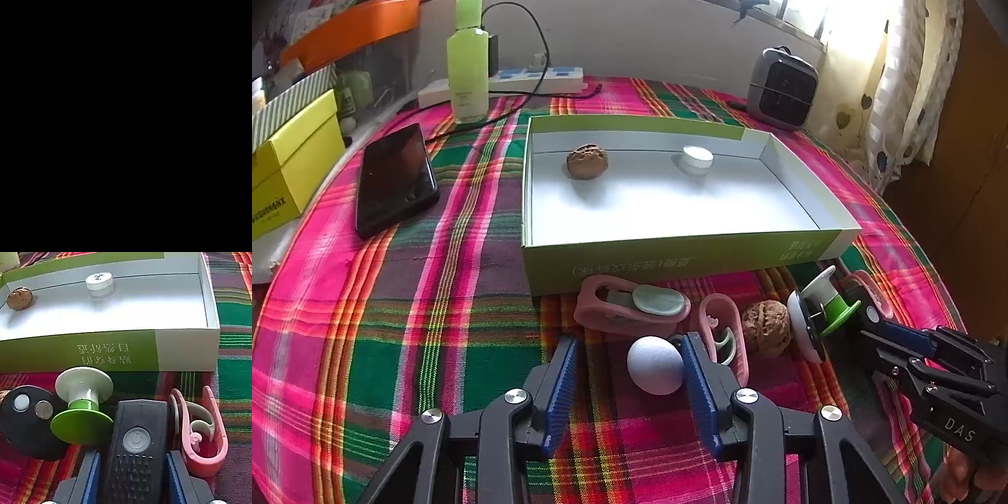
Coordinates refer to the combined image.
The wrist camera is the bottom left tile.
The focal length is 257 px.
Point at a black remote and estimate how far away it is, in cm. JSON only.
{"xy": [133, 469], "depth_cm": 10.8}
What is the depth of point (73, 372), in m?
0.135
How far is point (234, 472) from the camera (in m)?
0.118
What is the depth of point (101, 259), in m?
0.248
